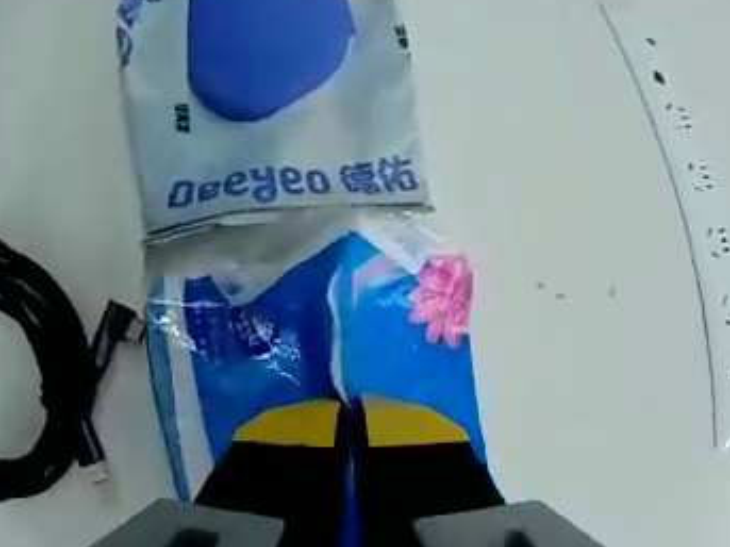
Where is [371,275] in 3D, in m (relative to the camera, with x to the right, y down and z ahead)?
(0.002, 0.001, 0.122)

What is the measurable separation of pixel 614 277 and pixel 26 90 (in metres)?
0.288

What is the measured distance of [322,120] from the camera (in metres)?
0.166

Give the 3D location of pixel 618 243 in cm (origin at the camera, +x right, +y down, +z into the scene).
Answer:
(12.3, -1.0, 19.4)

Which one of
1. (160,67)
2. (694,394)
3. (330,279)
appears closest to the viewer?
(330,279)

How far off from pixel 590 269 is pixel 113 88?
0.227m

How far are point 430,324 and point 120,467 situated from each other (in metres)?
0.120

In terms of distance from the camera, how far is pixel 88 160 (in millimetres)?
151

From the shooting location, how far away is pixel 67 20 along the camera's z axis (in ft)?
0.521

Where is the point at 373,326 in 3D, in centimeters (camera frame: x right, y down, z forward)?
(0.2, 1.4, 12.0)

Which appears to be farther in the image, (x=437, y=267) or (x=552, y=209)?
(x=552, y=209)

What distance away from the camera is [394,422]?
4.04 inches

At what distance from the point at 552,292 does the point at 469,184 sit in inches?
2.33

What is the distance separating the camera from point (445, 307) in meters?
0.130

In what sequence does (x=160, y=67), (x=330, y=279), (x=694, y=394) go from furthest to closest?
(x=694, y=394) > (x=160, y=67) > (x=330, y=279)

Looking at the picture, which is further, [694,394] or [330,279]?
[694,394]

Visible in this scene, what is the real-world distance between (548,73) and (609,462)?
197 mm

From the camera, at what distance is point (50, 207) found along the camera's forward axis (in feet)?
0.475

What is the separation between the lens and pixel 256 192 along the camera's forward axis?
0.142 meters

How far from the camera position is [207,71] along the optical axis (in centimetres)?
16.2

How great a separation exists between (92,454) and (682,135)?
33.7 cm

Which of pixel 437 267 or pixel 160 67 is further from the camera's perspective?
pixel 160 67

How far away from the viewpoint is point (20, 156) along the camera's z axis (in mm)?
145
